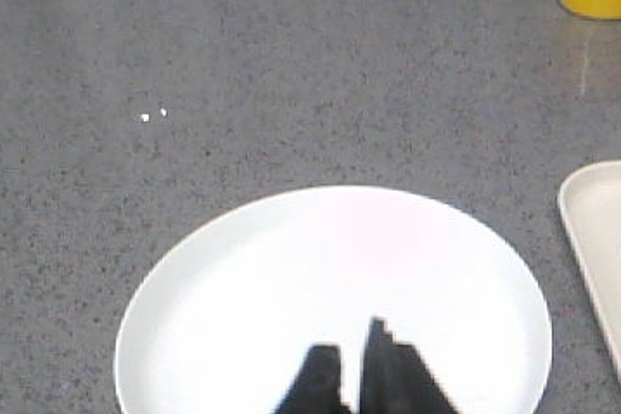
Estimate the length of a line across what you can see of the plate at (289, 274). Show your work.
Physical span ≈ 18.6 cm
Edges: (115, 357), (546, 302)
Span in the image = sqrt((546 - 115)^2 + (357 - 302)^2) = 434 px
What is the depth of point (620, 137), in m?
0.49
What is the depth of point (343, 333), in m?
0.39
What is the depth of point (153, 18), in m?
0.64
